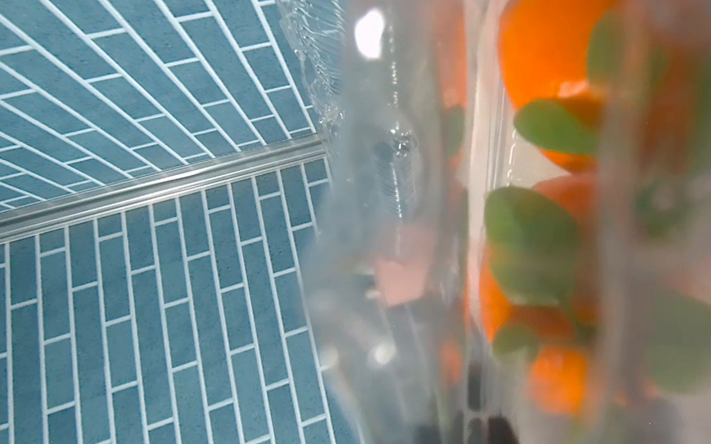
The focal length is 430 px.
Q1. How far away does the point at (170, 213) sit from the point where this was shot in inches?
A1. 31.5 inches

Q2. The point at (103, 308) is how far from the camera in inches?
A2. 30.7 inches

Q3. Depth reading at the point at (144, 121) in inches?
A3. 25.4 inches

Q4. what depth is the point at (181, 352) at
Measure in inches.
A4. 29.5 inches

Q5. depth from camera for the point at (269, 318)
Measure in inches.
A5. 29.2 inches

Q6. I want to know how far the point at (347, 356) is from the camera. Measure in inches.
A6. 3.7 inches

